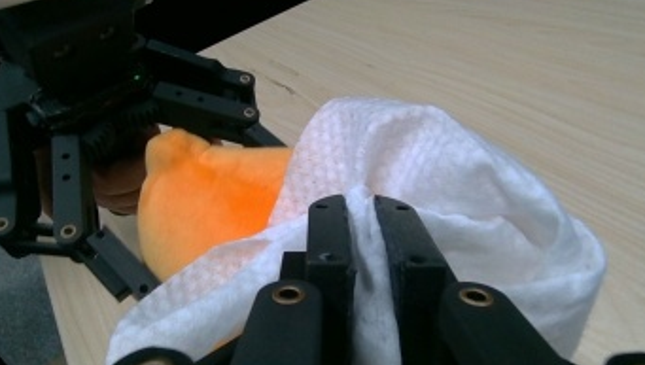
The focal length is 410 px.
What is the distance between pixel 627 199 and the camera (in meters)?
0.249

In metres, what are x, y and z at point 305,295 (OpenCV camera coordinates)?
(-0.003, 0.019, 0.068)

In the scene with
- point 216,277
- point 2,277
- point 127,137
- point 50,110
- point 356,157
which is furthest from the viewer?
point 2,277

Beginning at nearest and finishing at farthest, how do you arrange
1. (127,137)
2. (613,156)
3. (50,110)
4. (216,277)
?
(216,277), (50,110), (127,137), (613,156)

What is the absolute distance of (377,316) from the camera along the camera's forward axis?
79 millimetres

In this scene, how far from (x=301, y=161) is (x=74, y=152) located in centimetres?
9.8

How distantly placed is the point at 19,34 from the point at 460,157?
0.150 metres

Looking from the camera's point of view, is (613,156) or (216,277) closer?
(216,277)

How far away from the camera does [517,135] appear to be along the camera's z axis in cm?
30.9

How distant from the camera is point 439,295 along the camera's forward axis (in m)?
0.074

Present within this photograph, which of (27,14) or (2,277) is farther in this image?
(2,277)

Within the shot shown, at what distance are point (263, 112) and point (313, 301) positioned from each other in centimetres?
35.0

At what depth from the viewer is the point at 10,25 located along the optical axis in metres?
0.140

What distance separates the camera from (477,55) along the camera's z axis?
40.4cm

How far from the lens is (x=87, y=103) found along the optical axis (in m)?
0.170

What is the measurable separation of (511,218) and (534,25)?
0.393 m

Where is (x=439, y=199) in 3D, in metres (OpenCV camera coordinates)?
(0.034, 0.005, 0.120)

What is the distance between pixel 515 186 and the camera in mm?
108

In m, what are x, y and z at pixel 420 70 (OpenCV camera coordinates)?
(0.095, -0.108, 0.403)

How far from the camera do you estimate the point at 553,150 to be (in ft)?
0.955

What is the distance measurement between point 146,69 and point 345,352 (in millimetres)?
167

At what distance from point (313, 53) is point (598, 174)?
12.39 inches
